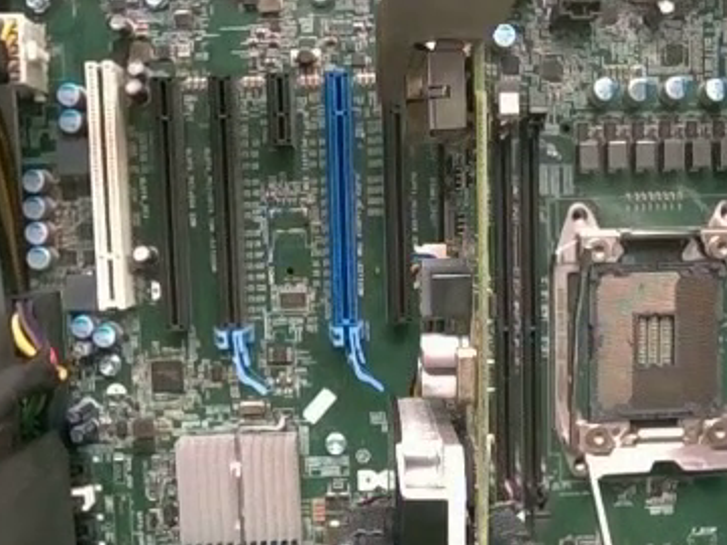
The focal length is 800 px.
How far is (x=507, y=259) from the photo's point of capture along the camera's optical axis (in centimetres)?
29.3

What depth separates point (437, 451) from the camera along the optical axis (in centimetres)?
13.4

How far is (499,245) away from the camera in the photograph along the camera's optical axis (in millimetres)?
292

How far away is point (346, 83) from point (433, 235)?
0.063 m

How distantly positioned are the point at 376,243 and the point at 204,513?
0.119 metres

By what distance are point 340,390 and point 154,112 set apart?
12.1 centimetres

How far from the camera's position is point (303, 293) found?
295 millimetres

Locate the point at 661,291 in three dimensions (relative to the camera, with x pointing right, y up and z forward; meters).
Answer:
(0.112, -0.007, 0.294)

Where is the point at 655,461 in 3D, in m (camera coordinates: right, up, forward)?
(0.108, -0.070, 0.289)

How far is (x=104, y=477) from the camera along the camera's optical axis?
0.985 feet

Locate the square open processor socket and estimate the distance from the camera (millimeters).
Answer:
[653, 313], 295 millimeters

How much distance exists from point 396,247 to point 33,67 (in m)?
0.140

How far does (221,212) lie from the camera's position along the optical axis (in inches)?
11.49

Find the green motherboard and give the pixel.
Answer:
(279, 313)

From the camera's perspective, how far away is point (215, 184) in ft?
0.956

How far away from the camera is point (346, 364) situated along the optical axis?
298mm
